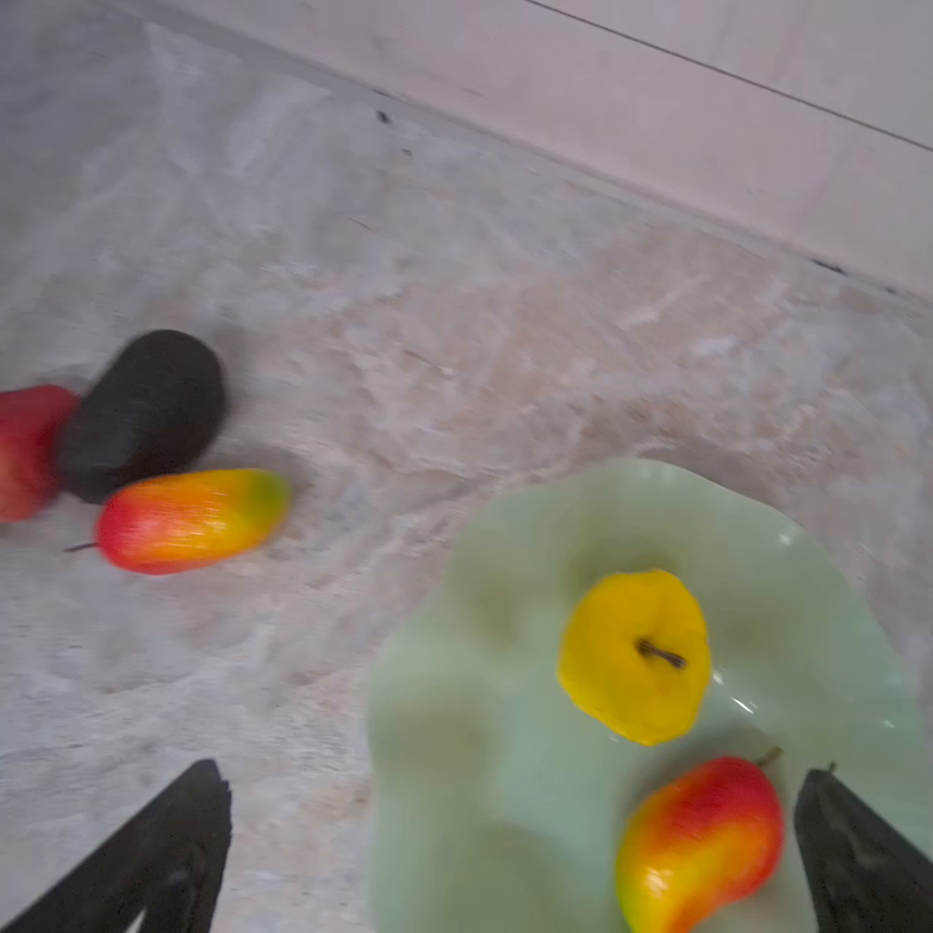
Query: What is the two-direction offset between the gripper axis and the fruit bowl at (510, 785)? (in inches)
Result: left 0.4 in, then down 5.5 in
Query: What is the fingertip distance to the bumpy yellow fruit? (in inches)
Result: 5.1 in
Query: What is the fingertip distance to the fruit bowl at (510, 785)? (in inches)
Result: 6.8 in
